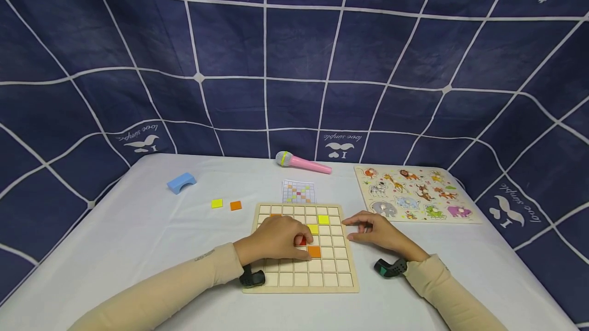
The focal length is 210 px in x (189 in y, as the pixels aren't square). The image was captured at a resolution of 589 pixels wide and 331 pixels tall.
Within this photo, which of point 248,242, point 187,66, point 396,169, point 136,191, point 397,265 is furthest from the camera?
point 396,169

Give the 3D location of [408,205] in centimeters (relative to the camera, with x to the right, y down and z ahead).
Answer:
(30.0, 12.2, 57.6)

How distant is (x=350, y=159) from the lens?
70.8cm

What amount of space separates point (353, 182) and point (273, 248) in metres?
0.347

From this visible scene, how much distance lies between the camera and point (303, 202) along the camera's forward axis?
567mm

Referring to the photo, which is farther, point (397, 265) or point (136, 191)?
point (136, 191)

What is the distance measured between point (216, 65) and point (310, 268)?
1.763 feet

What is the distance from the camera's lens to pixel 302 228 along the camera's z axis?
1.371 ft

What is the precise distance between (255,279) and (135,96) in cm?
56.6

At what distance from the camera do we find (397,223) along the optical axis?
0.533m

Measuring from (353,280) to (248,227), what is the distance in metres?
0.258

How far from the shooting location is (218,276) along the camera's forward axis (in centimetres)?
32.8

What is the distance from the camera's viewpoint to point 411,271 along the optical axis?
0.396 m

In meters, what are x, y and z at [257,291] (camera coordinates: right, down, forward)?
(-0.076, 0.259, 0.392)

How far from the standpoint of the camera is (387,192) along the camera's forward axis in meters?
0.609

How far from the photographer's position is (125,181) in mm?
583

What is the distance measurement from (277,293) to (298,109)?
1.566 feet

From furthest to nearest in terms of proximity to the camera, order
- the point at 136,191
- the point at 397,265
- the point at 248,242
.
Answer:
the point at 136,191 > the point at 397,265 > the point at 248,242

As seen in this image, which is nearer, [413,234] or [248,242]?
[248,242]

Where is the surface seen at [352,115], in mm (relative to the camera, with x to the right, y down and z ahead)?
(155, -157, 600)

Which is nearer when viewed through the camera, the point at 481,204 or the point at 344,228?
the point at 344,228

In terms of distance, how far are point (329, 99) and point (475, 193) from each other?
514 mm

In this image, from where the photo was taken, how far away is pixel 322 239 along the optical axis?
482mm
